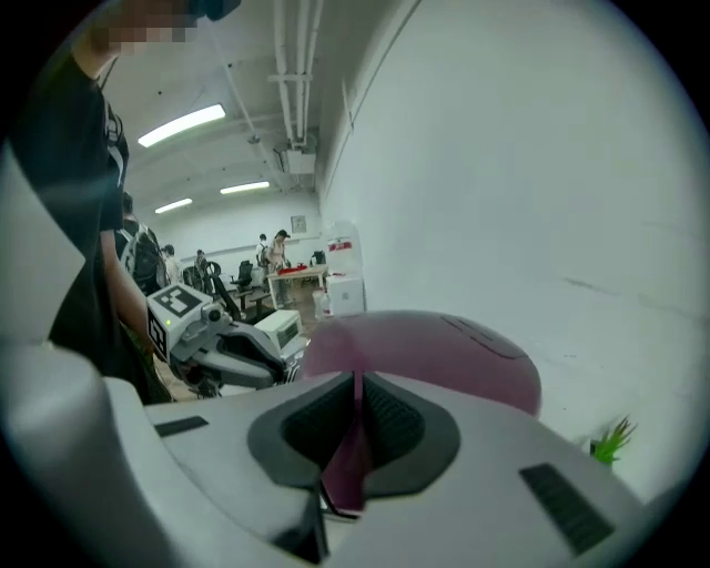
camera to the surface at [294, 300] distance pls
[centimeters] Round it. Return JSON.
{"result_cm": 379}
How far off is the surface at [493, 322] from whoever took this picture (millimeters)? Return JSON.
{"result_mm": 348}
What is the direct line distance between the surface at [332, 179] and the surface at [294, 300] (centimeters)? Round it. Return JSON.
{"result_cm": 271}
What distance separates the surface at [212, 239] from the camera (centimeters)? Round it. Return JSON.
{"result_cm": 431}
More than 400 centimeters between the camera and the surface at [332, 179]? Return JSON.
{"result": false}
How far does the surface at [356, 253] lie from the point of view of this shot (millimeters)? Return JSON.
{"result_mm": 1388}
